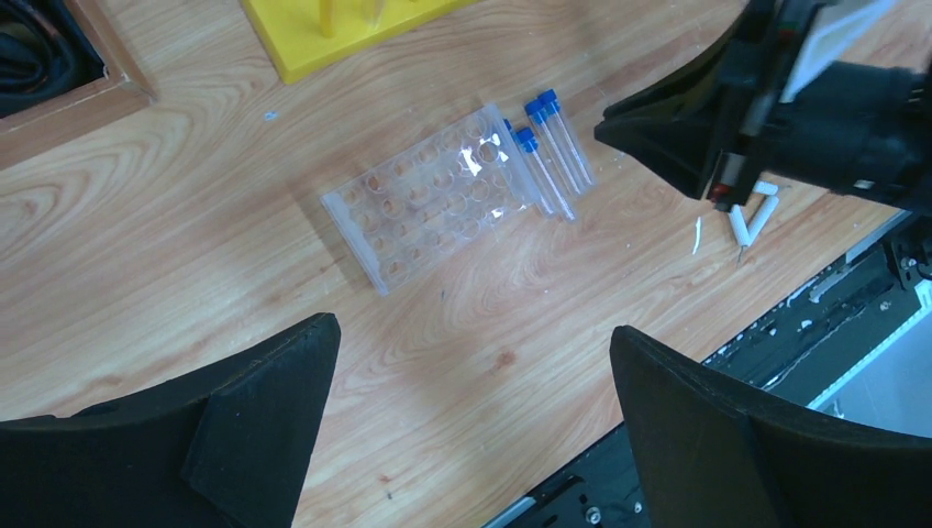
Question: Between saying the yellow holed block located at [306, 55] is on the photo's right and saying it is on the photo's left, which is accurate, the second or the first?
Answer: the second

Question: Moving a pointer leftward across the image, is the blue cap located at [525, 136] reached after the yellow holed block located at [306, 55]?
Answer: no

